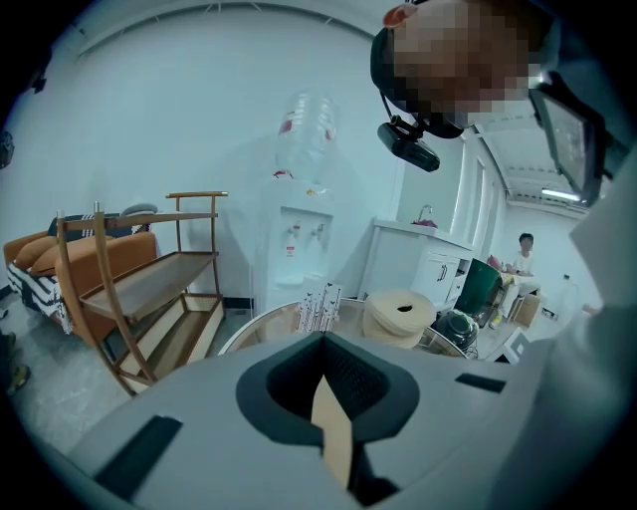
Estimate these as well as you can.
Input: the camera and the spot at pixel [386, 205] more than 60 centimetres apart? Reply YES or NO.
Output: YES
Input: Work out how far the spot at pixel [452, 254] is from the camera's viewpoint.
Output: 87.5 centimetres
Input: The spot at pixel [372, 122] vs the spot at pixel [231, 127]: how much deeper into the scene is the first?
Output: 22.4 centimetres
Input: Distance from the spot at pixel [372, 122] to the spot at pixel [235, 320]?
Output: 175.7 centimetres
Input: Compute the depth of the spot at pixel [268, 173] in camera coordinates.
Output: 83.7 centimetres
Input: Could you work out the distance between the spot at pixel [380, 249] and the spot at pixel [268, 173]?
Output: 94.0 centimetres
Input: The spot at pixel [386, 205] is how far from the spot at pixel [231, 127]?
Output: 124.0 centimetres
